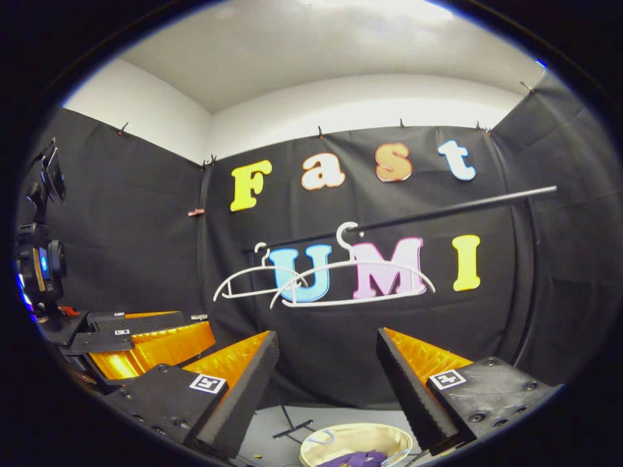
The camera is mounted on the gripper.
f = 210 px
Next: the spot at pixel (151, 260) or the spot at pixel (190, 200), which is closer to the camera? -> spot at pixel (151, 260)
Next: the spot at pixel (432, 339) or the spot at pixel (246, 262), which is closer to the camera? -> spot at pixel (432, 339)
Next: the spot at pixel (407, 248) or the spot at pixel (337, 187), which is closer to the camera? -> spot at pixel (407, 248)
Between the spot at pixel (246, 262) and the spot at pixel (407, 248), how far is it? Answer in centimetres. -> 82.4
Is the separation between the spot at pixel (198, 272) and the camera under 70 cm? -> no
